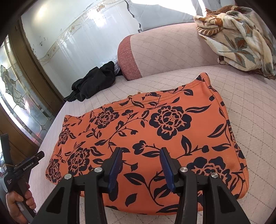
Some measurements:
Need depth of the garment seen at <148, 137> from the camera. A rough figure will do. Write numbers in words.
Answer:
Eighteen centimetres.
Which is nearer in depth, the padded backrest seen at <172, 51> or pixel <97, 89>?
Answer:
The padded backrest seen at <172, 51>.
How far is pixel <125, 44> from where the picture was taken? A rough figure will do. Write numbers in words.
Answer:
Forty-two centimetres.
